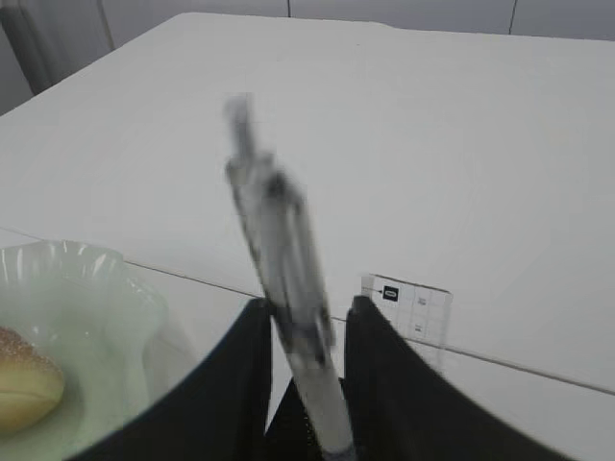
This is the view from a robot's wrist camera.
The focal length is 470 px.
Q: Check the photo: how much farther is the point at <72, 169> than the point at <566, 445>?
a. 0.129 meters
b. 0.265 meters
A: b. 0.265 meters
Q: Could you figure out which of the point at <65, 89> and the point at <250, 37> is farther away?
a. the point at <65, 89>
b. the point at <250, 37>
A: b. the point at <250, 37>
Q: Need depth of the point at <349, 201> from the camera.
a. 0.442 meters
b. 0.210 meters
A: a. 0.442 meters
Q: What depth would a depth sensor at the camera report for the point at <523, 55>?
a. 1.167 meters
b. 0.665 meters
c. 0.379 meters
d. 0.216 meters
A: b. 0.665 meters
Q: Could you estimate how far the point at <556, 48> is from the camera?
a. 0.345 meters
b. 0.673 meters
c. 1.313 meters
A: b. 0.673 meters
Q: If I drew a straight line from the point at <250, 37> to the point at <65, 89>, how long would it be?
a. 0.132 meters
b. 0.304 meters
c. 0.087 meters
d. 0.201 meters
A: b. 0.304 meters
